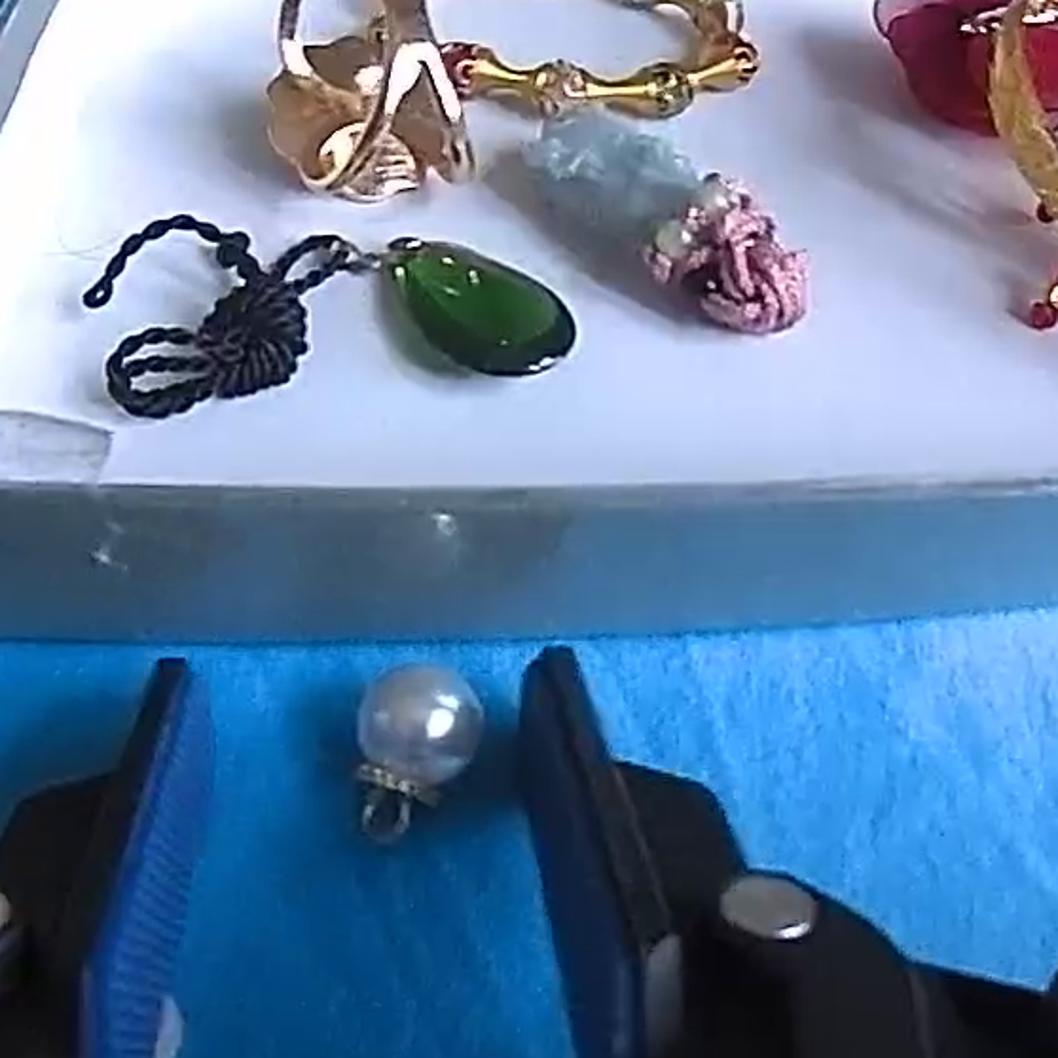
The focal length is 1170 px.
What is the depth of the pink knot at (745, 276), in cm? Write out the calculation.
Actual size ≈ 2.1 cm
Endpoints: (691, 224), (795, 324)
Size in pixels = √((795 - 691)² + (324 - 224)²) = 144 px
Distance = focal length · actual size / size in pixels = 1170 · 2.1 / 144 = 17.1 cm
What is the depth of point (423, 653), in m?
0.14
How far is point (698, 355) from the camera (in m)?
0.16
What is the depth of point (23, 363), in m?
0.16
